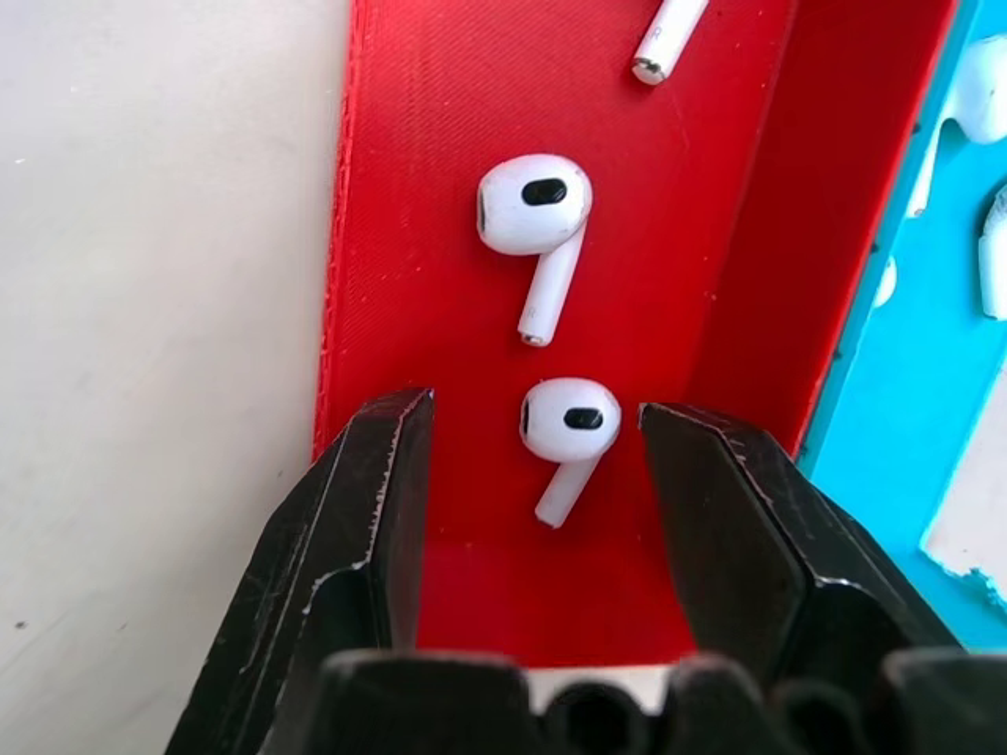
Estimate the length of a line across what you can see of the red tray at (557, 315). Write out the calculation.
Physical span ≈ 7.7 cm
Opposite edges: (328, 295), (836, 341)
Span in pixels = √((836 − 328)² + (341 − 295)²) = 510 px
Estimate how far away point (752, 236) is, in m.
0.107
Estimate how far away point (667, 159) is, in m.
0.105
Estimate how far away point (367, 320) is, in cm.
10.4
